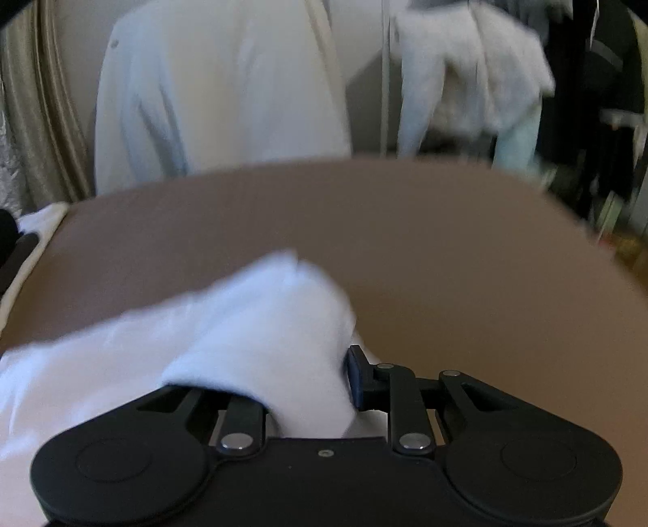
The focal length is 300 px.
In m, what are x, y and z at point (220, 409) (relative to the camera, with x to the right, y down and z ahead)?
(-0.030, 0.036, 0.081)

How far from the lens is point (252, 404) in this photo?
73mm

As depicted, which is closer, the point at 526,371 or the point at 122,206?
the point at 526,371

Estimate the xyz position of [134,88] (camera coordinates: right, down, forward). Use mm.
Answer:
(-559, -591, 621)

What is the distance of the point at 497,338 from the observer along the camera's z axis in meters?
0.28

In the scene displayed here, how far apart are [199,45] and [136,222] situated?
0.55 metres

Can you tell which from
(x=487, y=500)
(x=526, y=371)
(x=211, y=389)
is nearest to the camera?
(x=487, y=500)

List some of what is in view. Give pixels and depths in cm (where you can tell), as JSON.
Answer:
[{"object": "white jacket", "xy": [219, 93], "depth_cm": 66.2}, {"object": "white garment", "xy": [259, 324]}]

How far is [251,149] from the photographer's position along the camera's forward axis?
2.546 feet

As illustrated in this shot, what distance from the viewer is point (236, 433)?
2.33 inches

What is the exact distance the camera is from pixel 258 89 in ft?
2.23

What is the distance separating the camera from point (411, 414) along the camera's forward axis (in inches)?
2.67

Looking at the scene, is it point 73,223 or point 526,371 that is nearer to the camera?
point 526,371

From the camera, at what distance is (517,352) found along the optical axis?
10.50 inches

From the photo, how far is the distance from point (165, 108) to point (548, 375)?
1.00 m

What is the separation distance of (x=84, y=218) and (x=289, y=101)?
59.7cm

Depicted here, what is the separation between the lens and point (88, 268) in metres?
0.39

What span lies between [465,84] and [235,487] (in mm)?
1161
